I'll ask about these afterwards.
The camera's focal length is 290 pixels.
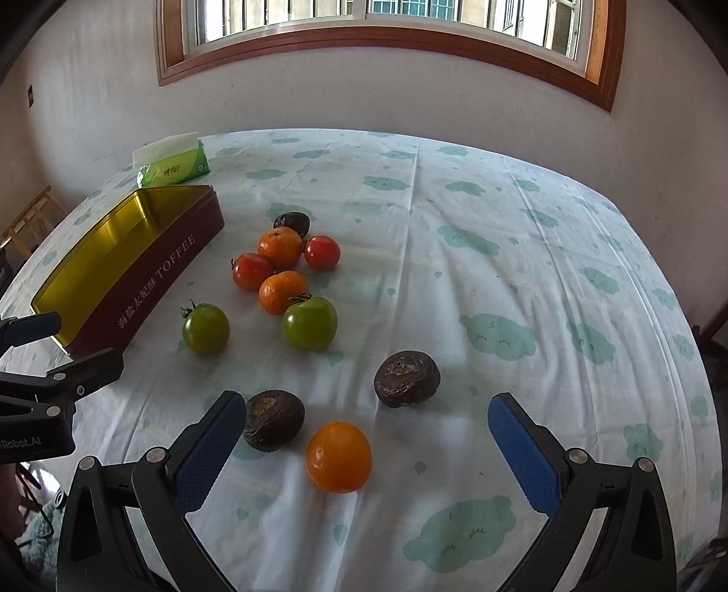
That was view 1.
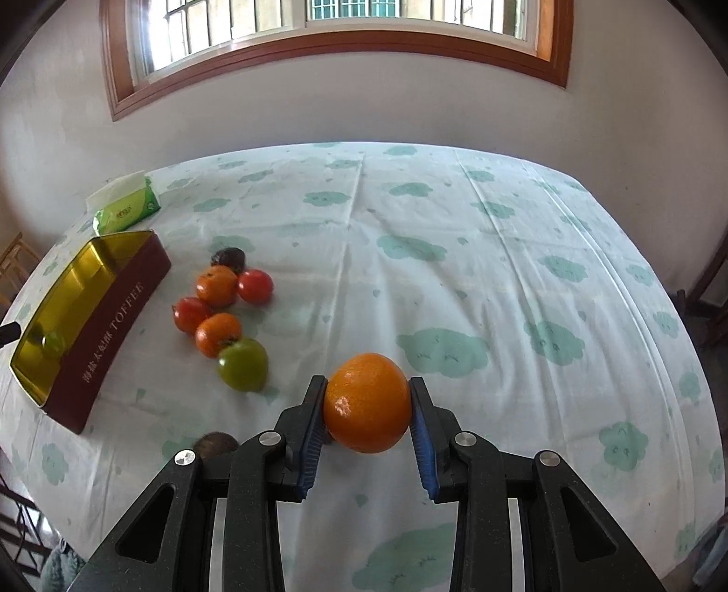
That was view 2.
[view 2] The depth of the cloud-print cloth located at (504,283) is 25.9 cm.
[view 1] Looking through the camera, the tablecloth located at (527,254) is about 28.9 cm away.
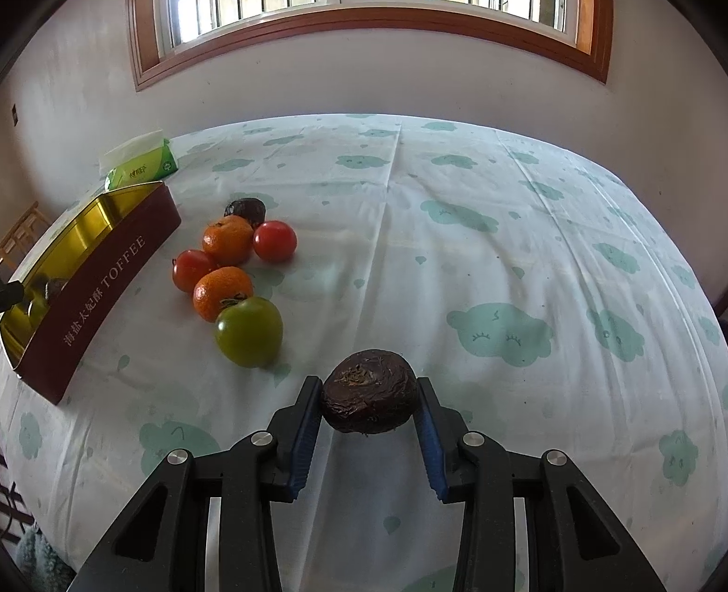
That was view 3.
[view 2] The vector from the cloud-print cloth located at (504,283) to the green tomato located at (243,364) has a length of 24.1 cm.
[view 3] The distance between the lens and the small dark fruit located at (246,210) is 21.1 cm.
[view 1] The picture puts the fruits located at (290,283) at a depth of 20.2 cm.
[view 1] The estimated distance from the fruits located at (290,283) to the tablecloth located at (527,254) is 25.8 cm.
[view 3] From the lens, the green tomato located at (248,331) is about 13.0 cm away.
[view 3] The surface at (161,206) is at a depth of 22.3 cm.
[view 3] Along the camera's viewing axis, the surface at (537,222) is 24.1 cm out.
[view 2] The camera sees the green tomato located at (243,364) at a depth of 17.1 cm.
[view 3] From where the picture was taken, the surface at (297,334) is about 16.2 cm away.
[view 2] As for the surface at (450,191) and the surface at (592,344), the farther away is the surface at (450,191).
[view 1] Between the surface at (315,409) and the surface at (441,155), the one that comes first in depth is the surface at (315,409).
